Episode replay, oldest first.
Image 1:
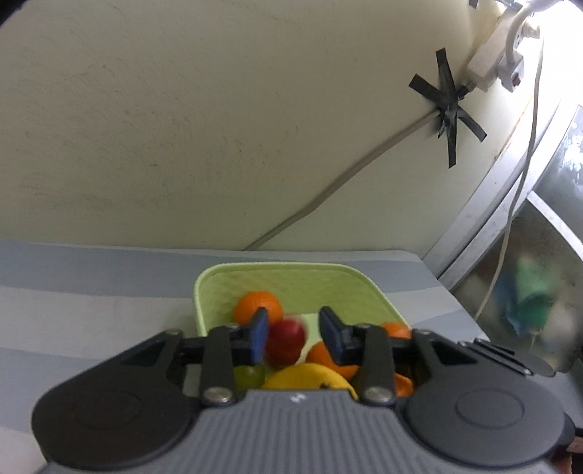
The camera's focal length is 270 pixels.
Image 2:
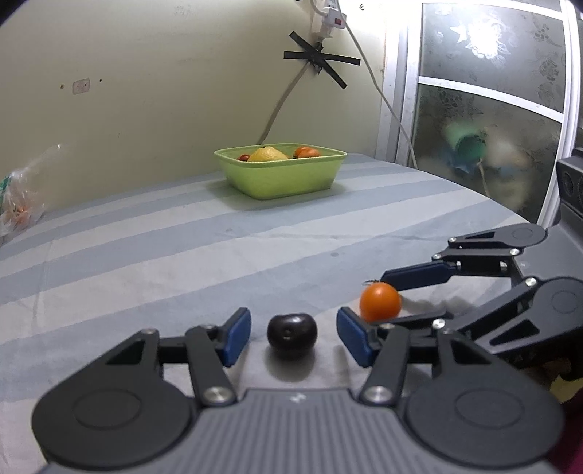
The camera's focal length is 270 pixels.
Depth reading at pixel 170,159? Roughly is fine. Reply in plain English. In camera coordinates, pixel 170,159 has a depth of 0.48 metres.
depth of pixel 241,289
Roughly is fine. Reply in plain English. From the viewpoint of this photo, pixel 241,289 is 0.21 metres away.
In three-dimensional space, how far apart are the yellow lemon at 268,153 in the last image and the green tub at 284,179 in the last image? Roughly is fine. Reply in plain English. The Euclidean distance from the yellow lemon at 268,153 in the last image to the green tub at 284,179 in the last image measures 0.05 metres.
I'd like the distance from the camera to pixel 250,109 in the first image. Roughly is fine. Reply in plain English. Pixel 250,109 in the first image appears at a camera distance of 0.20 metres.
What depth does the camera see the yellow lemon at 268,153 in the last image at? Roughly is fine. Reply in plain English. The yellow lemon at 268,153 in the last image appears at a camera distance of 0.36 metres.
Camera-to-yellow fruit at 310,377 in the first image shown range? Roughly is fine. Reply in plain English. The z-distance from the camera to the yellow fruit at 310,377 in the first image shown is 0.14 metres.
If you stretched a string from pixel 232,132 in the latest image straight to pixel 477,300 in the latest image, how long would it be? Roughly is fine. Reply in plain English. The vector from pixel 232,132 in the latest image to pixel 477,300 in the latest image has a length of 0.53 metres.
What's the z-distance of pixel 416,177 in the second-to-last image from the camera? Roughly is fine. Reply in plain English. The estimated depth of pixel 416,177 in the second-to-last image from the camera is 0.36 metres.
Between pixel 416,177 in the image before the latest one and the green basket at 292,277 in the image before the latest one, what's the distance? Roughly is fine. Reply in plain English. The distance of pixel 416,177 in the image before the latest one from the green basket at 292,277 in the image before the latest one is about 0.26 metres.
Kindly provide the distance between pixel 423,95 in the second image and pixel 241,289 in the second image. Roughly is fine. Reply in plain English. Pixel 423,95 in the second image and pixel 241,289 in the second image sit about 0.76 metres from each other.
